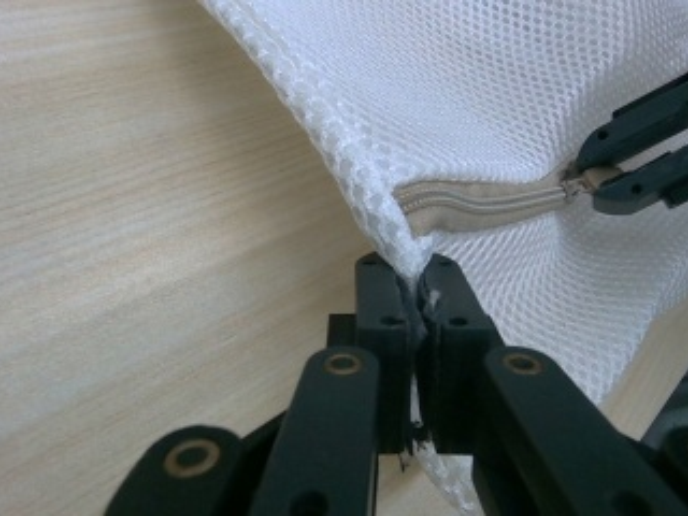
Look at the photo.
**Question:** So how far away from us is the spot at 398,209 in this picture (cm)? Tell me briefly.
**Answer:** The depth of the spot at 398,209 is 10.0 cm.

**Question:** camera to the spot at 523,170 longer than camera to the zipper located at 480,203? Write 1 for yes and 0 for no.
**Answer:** 1

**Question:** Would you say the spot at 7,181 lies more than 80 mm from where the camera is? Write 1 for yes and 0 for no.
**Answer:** 1

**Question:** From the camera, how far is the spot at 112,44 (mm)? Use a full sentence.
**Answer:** From the lens, the spot at 112,44 is about 138 mm away.

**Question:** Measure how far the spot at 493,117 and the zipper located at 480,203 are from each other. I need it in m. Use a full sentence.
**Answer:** The distance of the spot at 493,117 from the zipper located at 480,203 is about 0.054 m.

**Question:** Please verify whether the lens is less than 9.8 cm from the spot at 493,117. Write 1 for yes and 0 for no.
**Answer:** 0

